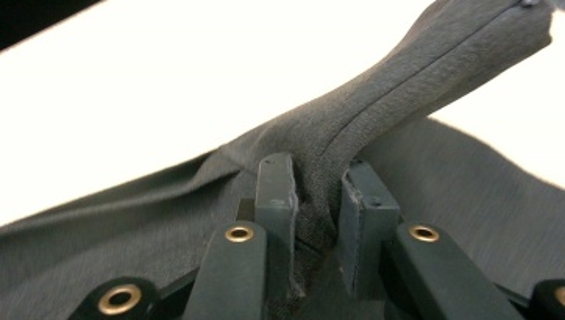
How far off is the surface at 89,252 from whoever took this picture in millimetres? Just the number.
187
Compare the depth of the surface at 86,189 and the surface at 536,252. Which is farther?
surface at 86,189
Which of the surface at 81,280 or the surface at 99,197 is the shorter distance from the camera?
surface at 81,280
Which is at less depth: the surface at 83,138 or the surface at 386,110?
surface at 386,110
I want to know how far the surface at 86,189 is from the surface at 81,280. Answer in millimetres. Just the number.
70
